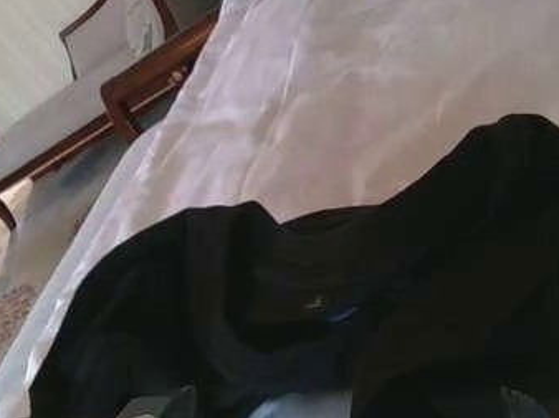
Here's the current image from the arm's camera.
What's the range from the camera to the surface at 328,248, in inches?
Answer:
I'd say 12.5 in.
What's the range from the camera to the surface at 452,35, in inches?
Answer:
I'd say 22.8 in.
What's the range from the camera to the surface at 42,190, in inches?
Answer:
I'd say 160.9 in.
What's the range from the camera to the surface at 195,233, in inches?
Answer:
I'd say 13.8 in.
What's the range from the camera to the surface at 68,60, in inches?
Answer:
I'd say 154.1 in.
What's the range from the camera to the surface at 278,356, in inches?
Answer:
I'd say 12.0 in.
